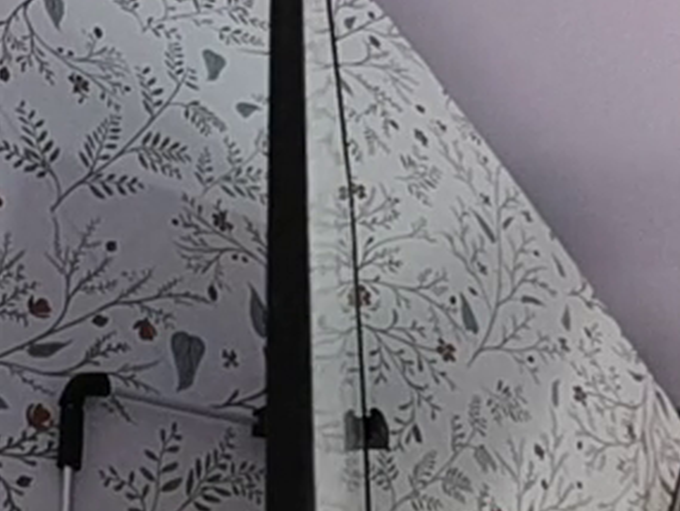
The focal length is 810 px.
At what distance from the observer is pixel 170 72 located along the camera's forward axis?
0.498 m

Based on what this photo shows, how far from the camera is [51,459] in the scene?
1.040 feet

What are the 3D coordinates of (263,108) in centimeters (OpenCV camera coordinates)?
(-5.1, -9.9, 54.3)

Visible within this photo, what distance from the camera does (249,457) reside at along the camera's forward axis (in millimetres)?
388

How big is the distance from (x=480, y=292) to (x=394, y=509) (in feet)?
0.721

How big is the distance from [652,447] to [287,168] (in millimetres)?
655

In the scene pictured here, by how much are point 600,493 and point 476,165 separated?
30.0cm

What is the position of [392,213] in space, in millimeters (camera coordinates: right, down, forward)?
(38, -30, 582)

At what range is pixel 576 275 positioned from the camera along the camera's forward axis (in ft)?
2.420

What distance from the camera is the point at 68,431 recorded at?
1.076 ft

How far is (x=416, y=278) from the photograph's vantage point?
560 mm

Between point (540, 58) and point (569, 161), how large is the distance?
0.339ft

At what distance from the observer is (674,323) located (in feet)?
2.540

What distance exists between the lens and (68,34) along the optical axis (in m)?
0.452

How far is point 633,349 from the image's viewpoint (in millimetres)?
748

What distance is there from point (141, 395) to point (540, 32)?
1.790 feet

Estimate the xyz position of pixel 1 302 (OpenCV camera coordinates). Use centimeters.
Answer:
(-15.0, 2.1, 33.8)

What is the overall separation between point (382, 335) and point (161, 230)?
159 mm
